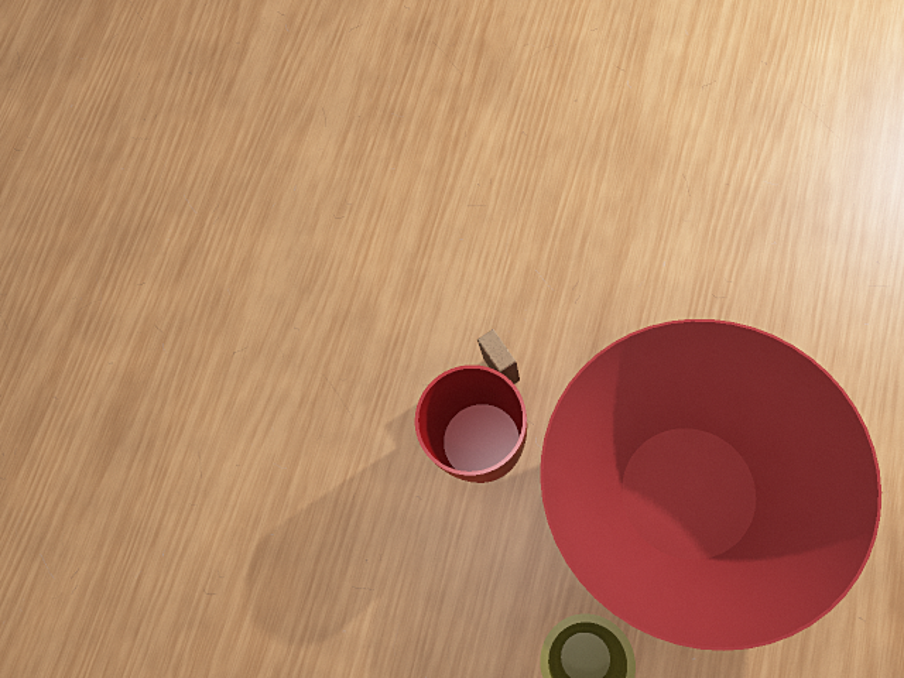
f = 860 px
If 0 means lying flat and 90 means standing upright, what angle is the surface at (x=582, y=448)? roughly 56 deg
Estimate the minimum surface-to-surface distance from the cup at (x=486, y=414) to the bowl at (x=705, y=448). roughly 13 mm
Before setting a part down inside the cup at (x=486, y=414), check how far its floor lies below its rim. roughly 75 mm
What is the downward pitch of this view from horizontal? roughly 71 deg
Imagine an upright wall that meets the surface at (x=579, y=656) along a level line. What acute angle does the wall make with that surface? roughly 90 deg
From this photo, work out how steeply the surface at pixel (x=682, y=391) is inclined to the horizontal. roughly 54 deg
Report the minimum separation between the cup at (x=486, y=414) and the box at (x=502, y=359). roughly 7 mm
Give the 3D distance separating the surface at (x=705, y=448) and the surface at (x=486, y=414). roughly 152 mm
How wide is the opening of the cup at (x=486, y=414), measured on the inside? roughly 65 mm
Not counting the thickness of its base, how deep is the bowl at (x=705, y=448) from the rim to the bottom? roughly 78 mm
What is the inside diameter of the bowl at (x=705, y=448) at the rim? roughly 190 mm
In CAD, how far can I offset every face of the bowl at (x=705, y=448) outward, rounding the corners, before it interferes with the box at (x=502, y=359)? roughly 51 mm
